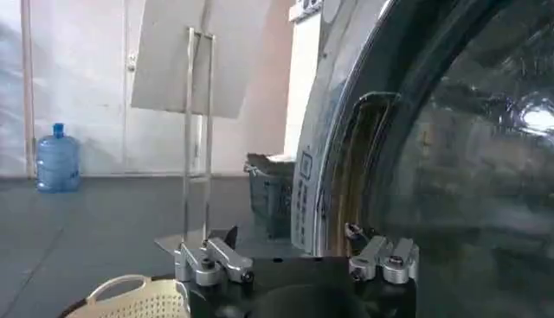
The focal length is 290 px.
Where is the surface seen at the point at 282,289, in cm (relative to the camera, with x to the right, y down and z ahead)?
(0.1, 5.6, 12.8)

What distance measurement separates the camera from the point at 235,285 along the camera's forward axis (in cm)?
13.2

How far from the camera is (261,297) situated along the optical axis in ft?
0.40

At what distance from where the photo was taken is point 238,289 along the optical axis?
129 mm

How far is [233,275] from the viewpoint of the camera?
0.13 metres

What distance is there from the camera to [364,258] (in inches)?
5.74

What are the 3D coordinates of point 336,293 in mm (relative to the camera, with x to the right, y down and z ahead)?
(25, 57, 126)

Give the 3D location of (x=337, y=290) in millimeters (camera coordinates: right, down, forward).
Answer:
(25, 56, 128)

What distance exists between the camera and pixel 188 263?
141mm

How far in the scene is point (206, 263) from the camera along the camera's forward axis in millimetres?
134

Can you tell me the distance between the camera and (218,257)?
14.7cm

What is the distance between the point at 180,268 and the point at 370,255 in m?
0.10
